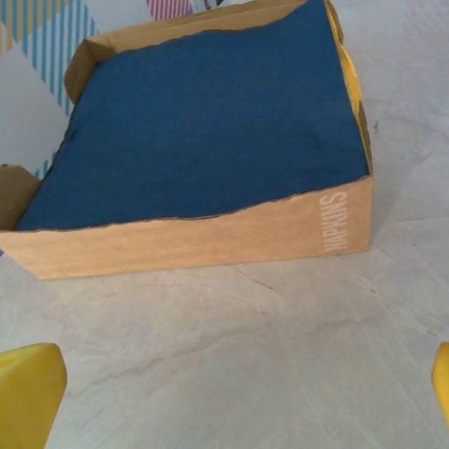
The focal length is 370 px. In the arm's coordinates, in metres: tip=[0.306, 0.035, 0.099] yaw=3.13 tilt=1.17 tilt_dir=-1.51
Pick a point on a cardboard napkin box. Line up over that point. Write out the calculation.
Cardboard napkin box: at (195, 235)
Spot straight below the gripper: (281, 433)
Gap right in the picture ≈ -0.032 m
Gap up in the picture ≈ 0.080 m
Picture right, in the arm's axes = (cos(yaw), sin(yaw)) = (cos(3.13), sin(3.13)) = (-1.000, 0.012)
Picture up, in the arm's axes = (-sin(yaw), cos(yaw)) = (-0.012, -1.000)
Move = gap right × picture right + gap up × picture up = -0.032 × (-1.000, 0.012) + 0.080 × (-0.012, -1.000) = (0.031, -0.080) m
Target = tip + move = (0.306, 0.035) + (0.031, -0.080) = (0.337, -0.045) m
Distance to move = √(0.031² + (-0.080)²) = 0.086 m
Lined up already (within 0.02 m)? 0.086 ≥ 0.02, so no
